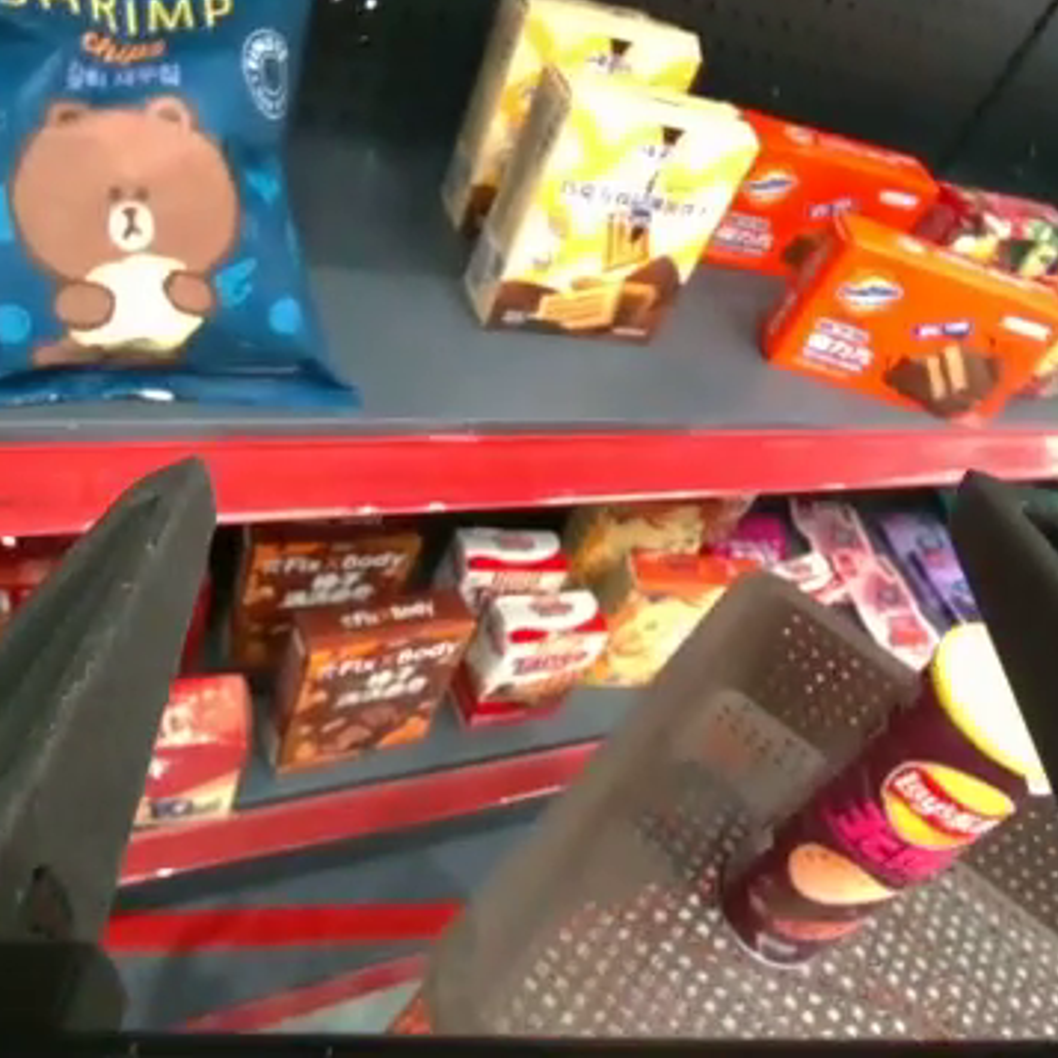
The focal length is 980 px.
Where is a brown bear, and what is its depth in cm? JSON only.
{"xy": [99, 185], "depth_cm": 35.2}
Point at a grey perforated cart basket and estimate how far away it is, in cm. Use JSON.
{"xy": [597, 878], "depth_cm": 47.2}
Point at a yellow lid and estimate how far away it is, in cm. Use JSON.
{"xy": [985, 703], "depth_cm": 35.7}
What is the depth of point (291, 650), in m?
0.650
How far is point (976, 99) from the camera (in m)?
0.780
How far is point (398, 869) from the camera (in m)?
1.011
